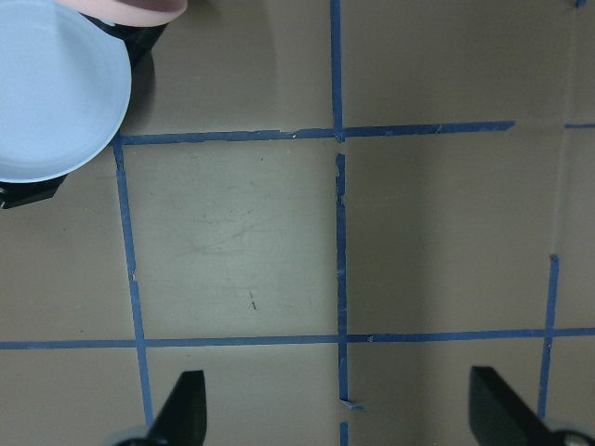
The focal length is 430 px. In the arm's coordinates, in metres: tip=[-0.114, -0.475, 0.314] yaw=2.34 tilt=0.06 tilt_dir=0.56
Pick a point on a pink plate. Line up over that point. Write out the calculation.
Pink plate: pixel (128, 16)
Going straight down, the gripper lands at: (316, 225)
Offset right in the image ≈ -0.140 m
Offset up in the image ≈ 0.187 m
Image right, in the arm's axes = (cos(yaw), sin(yaw)) = (cos(2.34), sin(2.34)) = (-0.696, 0.718)
Image up, in the arm's axes = (-sin(yaw), cos(yaw)) = (-0.718, -0.696)
Move = offset right × image right + offset up × image up = -0.140 × (-0.696, 0.718) + 0.187 × (-0.718, -0.696) = (-0.037, -0.231) m
Target = tip + move = (-0.114, -0.475) + (-0.037, -0.231) = (-0.151, -0.706) m
Distance to move = √((-0.037)² + (-0.231)²) = 0.234 m
Already lined up (within 0.02 m)? 0.234 ≥ 0.02, so no
